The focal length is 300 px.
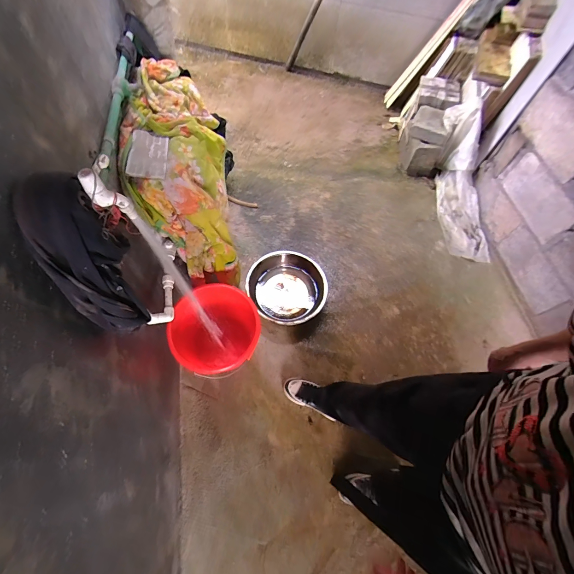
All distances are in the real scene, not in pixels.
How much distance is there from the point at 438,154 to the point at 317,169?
0.67 meters

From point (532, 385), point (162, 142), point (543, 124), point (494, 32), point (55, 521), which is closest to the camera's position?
point (532, 385)

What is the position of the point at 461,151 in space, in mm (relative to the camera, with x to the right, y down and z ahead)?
(908, -704, 1537)

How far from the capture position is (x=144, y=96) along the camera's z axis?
96.7 centimetres

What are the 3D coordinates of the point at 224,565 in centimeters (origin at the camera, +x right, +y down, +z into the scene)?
(-20.6, 90.9, 96.9)

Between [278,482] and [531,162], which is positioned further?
[531,162]

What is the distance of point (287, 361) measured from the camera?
49.39 inches

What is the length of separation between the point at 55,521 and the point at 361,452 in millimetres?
968

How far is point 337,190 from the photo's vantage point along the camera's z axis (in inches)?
66.71

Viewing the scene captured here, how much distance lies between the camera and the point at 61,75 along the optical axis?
1.977 feet

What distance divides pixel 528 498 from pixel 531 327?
1.42m

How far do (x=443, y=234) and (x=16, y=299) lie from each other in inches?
65.00

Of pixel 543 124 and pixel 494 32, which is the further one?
pixel 494 32

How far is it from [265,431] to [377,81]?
8.079ft

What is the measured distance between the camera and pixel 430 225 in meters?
1.57

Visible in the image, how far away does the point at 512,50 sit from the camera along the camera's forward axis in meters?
1.28

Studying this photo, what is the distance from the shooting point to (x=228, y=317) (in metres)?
1.16

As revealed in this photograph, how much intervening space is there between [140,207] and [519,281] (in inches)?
63.74

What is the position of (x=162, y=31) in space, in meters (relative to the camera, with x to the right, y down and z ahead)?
(-0.491, -1.010, 1.171)

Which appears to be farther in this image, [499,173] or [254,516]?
[499,173]

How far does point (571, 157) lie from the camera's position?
109.1 centimetres

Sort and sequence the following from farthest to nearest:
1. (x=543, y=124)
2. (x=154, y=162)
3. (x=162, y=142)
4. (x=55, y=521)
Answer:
(x=543, y=124) → (x=162, y=142) → (x=154, y=162) → (x=55, y=521)

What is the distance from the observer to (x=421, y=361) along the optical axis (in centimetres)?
129.2
